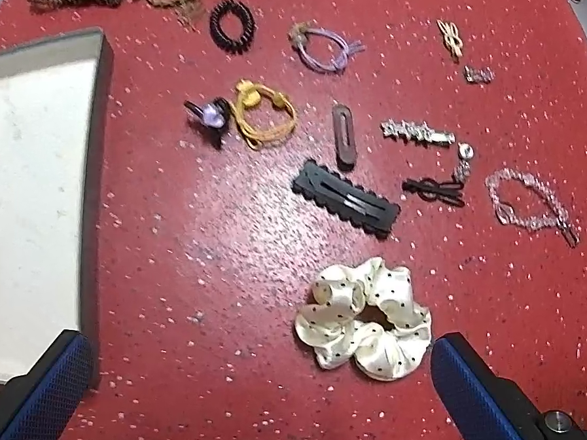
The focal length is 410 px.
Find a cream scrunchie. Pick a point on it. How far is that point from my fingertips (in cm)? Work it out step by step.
Where the fingertips would meet: at (259, 321), depth: about 13.1 cm
Cream scrunchie: at (329, 327), depth: about 24.0 cm
Ahead = object depth - fingertip depth = 24.0 - 13.1 = 10.9 cm
Right of the fingertips: about 4.3 cm
Down from the fingertips: about 3.3 cm
Straight-line distance = sqrt(ahead^2 + right^2 + down^2) = sqrt(10.9^2 + 4.3^2 + 3.3^2) = 12.2 cm
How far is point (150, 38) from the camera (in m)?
0.346
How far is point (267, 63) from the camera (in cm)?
33.6
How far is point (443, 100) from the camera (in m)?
0.327
